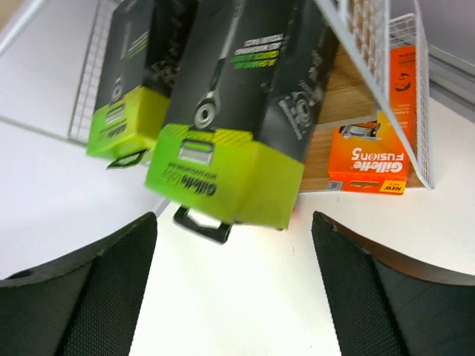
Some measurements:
1. How much reach is still needed along the approach axis to get level with the box near 369,162?
A: 7.1 inches B: 12.8 inches C: 23.2 inches D: 3.9 inches
A
2. Align with the box near 369,162: left or right?
A: right B: left
A
